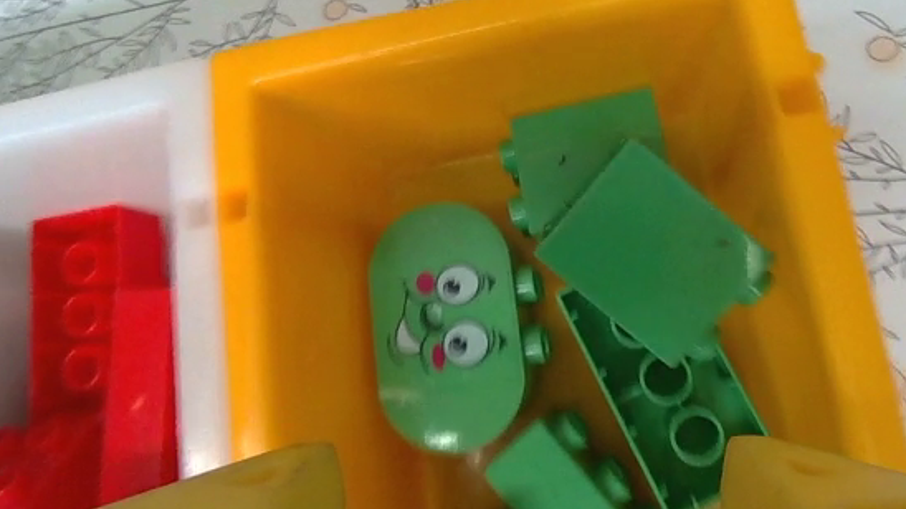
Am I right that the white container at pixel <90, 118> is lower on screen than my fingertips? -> No.
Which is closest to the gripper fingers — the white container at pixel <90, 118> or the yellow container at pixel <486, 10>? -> The yellow container.
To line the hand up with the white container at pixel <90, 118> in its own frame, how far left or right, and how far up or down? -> Left: 9.7 cm and up: 3.3 cm.
